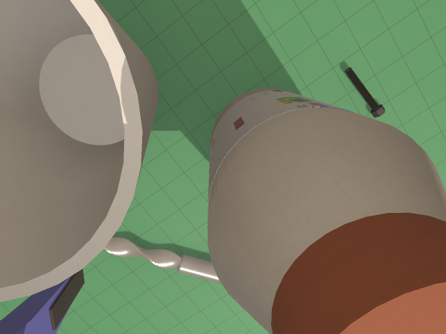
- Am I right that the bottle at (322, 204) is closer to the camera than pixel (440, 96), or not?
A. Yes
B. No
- A
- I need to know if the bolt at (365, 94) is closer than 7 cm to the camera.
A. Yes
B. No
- B
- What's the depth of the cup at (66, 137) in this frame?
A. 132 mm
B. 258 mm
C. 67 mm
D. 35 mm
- A
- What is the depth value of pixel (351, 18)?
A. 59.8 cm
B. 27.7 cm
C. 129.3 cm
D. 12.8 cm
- D
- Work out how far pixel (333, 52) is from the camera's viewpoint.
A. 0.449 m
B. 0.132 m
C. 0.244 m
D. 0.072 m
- B
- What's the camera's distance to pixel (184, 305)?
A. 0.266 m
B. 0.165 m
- B
